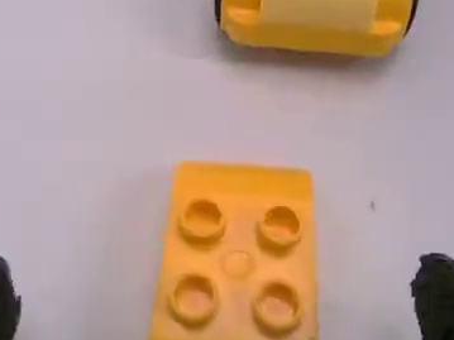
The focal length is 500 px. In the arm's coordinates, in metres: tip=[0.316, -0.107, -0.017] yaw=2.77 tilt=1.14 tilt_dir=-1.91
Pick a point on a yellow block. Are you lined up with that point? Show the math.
Yellow block: pixel (235, 327)
Spot straight below the gripper: (216, 284)
Error right in the image ~ 0.003 m
Error up in the image ~ -0.007 m
Image right, in the arm's axes = (cos(yaw), sin(yaw)) = (cos(2.77), sin(2.77)) = (-0.932, 0.363)
Image up, in the arm's axes = (-sin(yaw), cos(yaw)) = (-0.363, -0.932)
Move = error right * image right + error up * image up = 0.003 * (-0.932, 0.363) + (-0.007) * (-0.363, -0.932) = (0.000, 0.008) m
Target = tip + move = (0.316, -0.107) + (0.000, 0.008) = (0.316, -0.099) m
Distance to move = sqrt(0.000**2 + 0.008**2) = 0.008 m
Lined up (within 0.02 m)? 0.008 < 0.02, so yes
